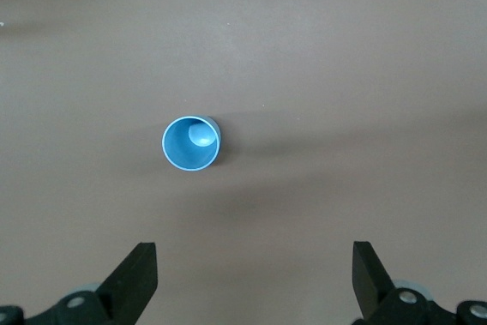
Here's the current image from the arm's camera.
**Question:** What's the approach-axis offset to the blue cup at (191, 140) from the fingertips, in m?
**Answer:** About 0.394 m along the axis.

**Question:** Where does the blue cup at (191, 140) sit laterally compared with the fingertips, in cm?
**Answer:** About 13.4 cm to the left.

